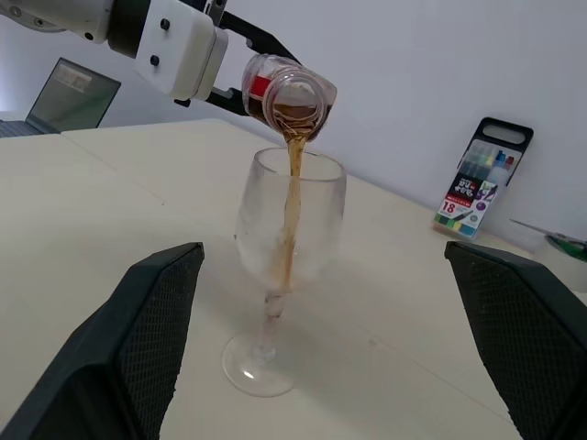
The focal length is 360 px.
How far off is pixel column 507, row 403 from pixel column 336, row 180 (cm)? A rough figure will do. Write numbers in words.
=> Fourteen centimetres
How far off is the drink at column 293, row 183 from pixel column 233, row 319 (cm)? A rough figure will do. Write numbers in words.
=> Eighteen centimetres
How far off is pixel column 495, row 234 from pixel column 359, row 415 (cm)? A rough figure will do. Write numbers in words.
=> Forty-seven centimetres
Given 50 centimetres, is the drink at column 293, row 183 nearer the camera than that? Answer yes or no.
=> Yes
How far is pixel column 160, row 409 from where the picture was taken (cm)? A rough figure will do. Write numbers in words.
=> Seven centimetres
